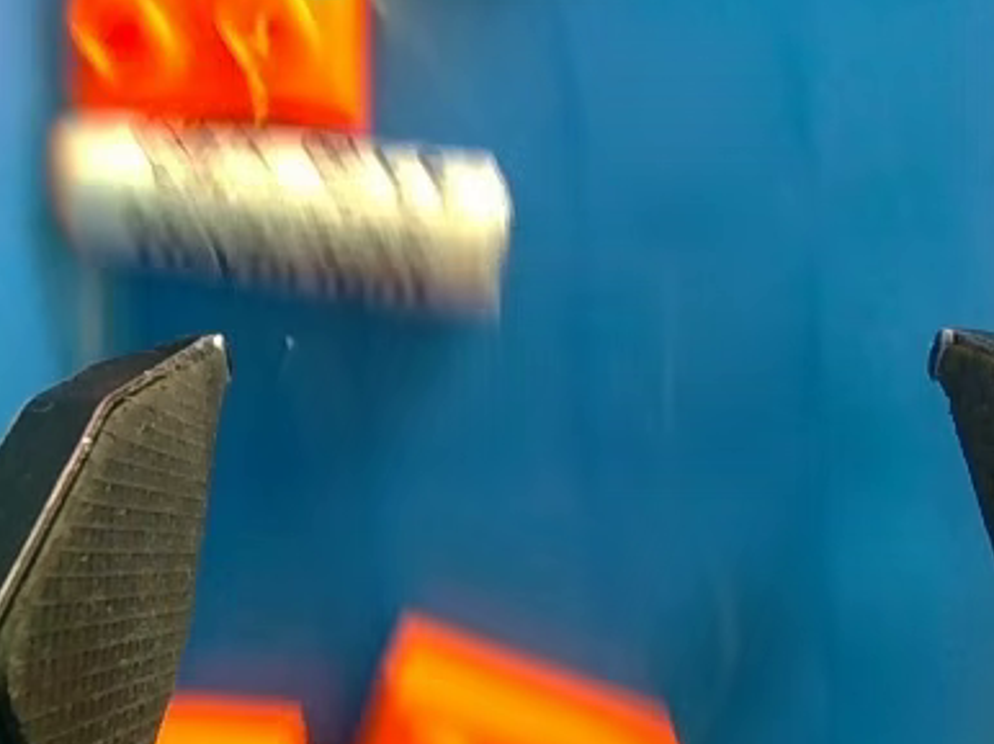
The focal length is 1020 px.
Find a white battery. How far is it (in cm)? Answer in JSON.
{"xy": [284, 207], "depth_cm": 10.9}
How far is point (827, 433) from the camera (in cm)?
11.1
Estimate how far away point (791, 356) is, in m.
0.112
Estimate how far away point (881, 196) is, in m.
0.113
